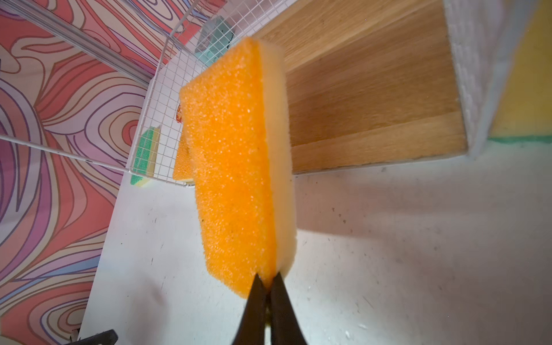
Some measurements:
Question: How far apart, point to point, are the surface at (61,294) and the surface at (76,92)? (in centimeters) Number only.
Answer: 51.8

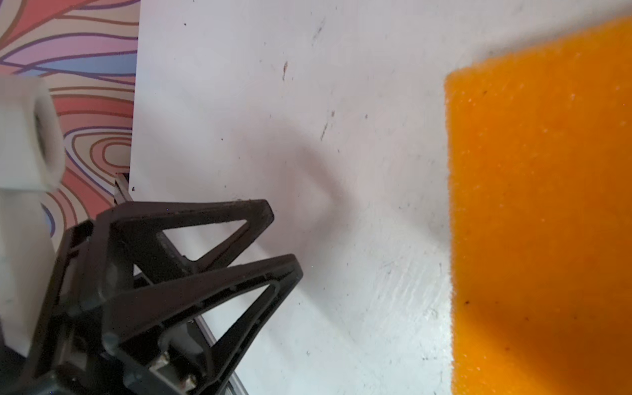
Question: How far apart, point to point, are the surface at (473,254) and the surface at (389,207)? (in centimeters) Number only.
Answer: 4.7

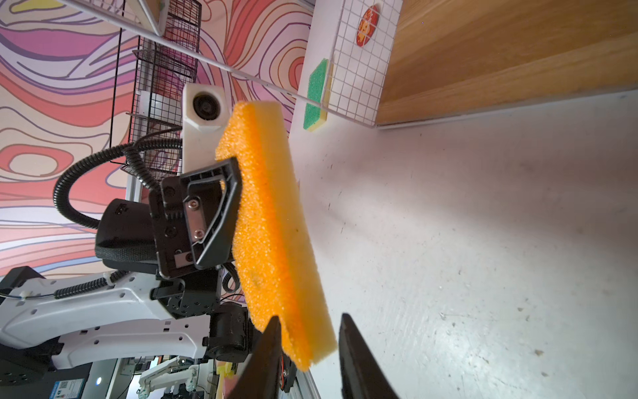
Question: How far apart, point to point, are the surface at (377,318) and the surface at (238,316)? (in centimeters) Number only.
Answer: 28.8

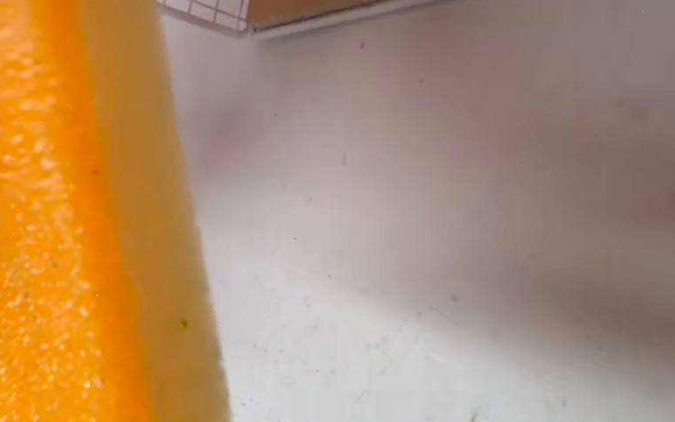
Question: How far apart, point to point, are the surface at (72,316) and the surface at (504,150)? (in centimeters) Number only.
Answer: 13.4

